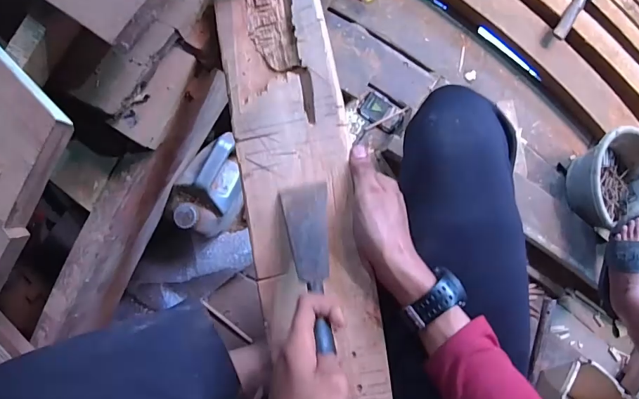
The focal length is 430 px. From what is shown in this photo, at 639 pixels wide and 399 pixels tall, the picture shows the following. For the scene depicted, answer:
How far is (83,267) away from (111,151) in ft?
0.56

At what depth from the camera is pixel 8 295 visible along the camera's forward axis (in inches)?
37.06

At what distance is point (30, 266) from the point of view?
0.95 metres

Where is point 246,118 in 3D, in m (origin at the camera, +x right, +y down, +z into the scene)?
(-0.076, -0.086, 0.446)

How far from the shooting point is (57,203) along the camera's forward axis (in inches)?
38.56

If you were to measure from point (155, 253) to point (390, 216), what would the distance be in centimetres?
76.0

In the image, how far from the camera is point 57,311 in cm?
54.1

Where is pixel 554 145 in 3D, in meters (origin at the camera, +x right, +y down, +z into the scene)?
(0.628, -0.163, 1.034)

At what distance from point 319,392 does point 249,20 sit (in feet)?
1.28

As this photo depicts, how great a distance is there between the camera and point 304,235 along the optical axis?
40.4 centimetres

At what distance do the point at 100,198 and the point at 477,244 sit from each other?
0.48 meters

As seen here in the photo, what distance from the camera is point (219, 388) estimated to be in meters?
0.41

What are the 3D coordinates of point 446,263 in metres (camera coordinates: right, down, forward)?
(0.123, 0.059, 0.403)

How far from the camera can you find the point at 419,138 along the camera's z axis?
17.68 inches

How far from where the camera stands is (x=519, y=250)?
1.438ft

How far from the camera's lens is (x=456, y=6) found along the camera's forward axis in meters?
1.01
